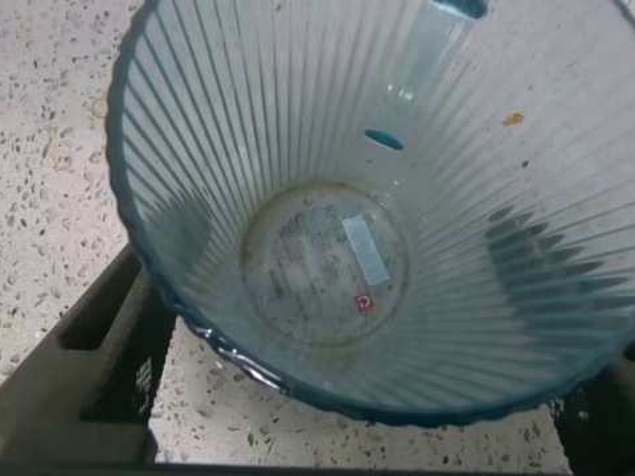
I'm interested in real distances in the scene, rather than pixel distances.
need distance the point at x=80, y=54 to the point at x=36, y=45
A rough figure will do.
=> about 2 centimetres
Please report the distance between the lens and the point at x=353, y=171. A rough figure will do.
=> about 16 centimetres
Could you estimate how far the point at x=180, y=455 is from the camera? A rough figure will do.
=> about 14 centimetres
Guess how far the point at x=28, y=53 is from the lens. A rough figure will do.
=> about 17 centimetres
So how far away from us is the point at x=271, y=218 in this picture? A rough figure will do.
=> about 16 centimetres
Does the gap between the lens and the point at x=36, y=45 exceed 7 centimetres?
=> yes
